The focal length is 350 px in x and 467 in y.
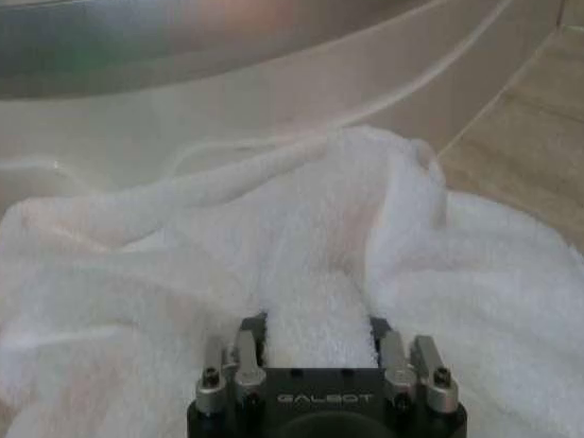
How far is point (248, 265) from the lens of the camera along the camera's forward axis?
0.25 metres

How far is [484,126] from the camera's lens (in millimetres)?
470

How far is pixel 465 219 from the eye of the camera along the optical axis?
0.25 m

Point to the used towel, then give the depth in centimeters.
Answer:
[314,223], 24.1 centimeters

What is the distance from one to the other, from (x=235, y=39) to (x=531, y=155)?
367mm

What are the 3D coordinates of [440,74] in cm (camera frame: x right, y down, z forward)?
(17.9, -13.1, 41.4)

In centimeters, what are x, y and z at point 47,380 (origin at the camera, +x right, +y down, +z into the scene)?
(-13.7, 6.8, 19.6)

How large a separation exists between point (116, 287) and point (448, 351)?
0.700ft

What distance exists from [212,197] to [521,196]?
0.33 m

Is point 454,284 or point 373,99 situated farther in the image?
point 373,99

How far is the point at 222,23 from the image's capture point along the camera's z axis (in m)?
0.31

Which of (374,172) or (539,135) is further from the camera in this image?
(539,135)

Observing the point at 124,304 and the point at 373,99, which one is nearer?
the point at 124,304

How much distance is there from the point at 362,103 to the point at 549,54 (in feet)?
1.34

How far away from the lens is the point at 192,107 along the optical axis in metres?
0.34

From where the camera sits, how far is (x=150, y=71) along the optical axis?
0.32 m

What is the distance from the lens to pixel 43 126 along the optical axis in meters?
0.36

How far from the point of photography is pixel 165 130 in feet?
1.13
